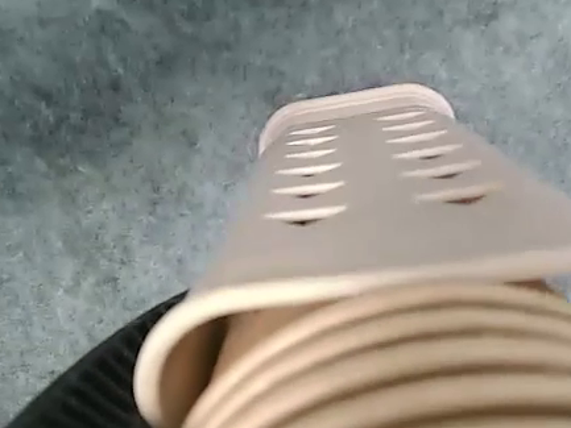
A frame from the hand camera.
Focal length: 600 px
**Question:** For this image, determine the depth of the spot at pixel (367,88). [centimeters] Reply in plain English.
**Answer:** That's 22.7 cm.

**Question:** For this image, determine the depth of the spot at pixel (541,67). [centimeters] Reply in plain English.
**Answer:** That's 23.4 cm.

**Question:** For this image, determine the depth of the spot at pixel (566,75). [centimeters] Reply in plain English.
**Answer:** That's 23.6 cm.

**Question:** For this image, determine the depth of the spot at pixel (23,365). [centimeters] Reply in plain English.
**Answer:** That's 24.4 cm.

